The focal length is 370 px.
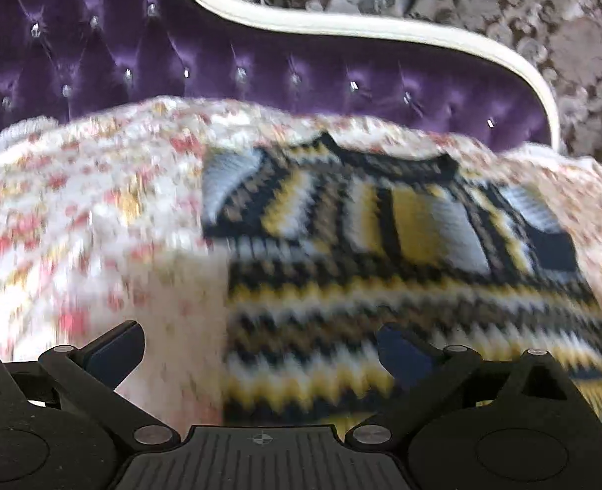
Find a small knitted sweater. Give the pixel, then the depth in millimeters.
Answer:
[390,257], 275 millimeters

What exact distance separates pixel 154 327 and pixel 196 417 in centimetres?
6.4

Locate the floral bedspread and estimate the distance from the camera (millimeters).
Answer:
[42,233], 244 millimeters

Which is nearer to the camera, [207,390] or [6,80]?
[207,390]

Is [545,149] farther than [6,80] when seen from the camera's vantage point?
Yes

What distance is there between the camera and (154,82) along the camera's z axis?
0.517 m

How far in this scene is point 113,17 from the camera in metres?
0.441

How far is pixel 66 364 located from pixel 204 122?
0.413 meters

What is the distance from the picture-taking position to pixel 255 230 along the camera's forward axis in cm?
26.7

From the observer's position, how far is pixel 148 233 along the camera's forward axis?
27.0 centimetres

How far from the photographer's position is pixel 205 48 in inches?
20.24

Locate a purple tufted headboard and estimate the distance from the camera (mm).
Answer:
(167,53), 501 mm

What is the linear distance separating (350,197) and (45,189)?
291 millimetres

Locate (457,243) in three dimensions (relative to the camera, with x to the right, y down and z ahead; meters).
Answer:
(0.138, -0.001, 0.307)

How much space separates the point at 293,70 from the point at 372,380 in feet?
1.653

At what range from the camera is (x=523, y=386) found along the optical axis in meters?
0.072

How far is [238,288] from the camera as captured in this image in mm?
237

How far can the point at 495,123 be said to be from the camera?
0.593 meters

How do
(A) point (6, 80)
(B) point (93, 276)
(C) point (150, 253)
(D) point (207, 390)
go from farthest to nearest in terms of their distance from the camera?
(A) point (6, 80), (C) point (150, 253), (B) point (93, 276), (D) point (207, 390)

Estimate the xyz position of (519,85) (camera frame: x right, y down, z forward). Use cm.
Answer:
(42.3, -29.5, 56.7)
